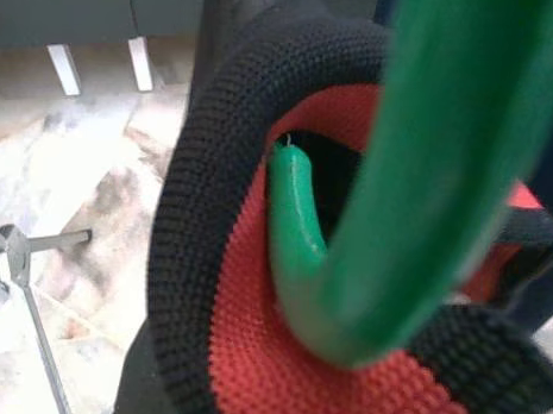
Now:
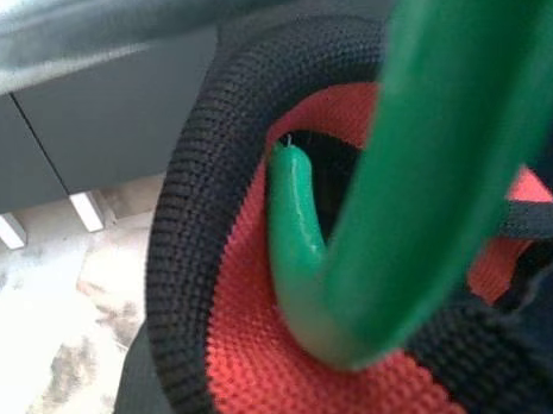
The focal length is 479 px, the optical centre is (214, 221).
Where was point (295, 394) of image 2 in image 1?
moved
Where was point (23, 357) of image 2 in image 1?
[72, 177]
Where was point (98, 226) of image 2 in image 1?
[148, 87]
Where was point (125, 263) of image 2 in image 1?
[169, 121]
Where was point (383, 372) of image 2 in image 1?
moved
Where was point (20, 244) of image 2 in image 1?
[76, 92]
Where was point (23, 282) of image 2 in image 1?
[76, 122]
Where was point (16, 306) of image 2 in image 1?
[69, 139]
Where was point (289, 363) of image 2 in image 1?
moved
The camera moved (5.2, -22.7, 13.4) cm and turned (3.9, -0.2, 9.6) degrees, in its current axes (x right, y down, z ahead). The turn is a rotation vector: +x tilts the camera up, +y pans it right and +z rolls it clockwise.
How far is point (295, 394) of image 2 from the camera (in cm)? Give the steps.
Match in image 1: it moved, so can't triangulate
Depth by eye ≈ 6.1 cm
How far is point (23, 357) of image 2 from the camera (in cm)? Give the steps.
Match in image 1: (72, 177)
Lens distortion: small
With the camera's turn undone = (72, 177) rotated by (-3.9, 0.2, -9.6) degrees = (72, 234)
Shift in y = 234 - 357 = -123 px
Pixels from centre = 234 - 221 = 13 px
Depth = (focal length × move down - pixels from centre × move ahead) / shift = (479 × (-22.7) - 13 × 13.4) / (-123) = (-10873.3 - 174.2) / (-123) = -11047.5 / (-123) = 89.8 cm
